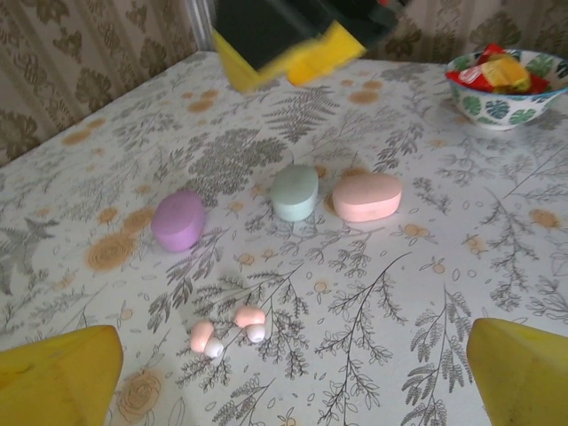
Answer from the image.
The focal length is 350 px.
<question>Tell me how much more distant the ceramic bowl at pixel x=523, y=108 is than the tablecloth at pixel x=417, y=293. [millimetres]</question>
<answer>87 millimetres</answer>
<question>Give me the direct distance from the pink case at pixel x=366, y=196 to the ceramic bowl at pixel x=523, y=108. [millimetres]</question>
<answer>191 millimetres</answer>
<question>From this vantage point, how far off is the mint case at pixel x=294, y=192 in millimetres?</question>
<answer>305 millimetres</answer>
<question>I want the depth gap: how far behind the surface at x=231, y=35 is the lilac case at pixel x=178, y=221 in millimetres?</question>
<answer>114 millimetres</answer>
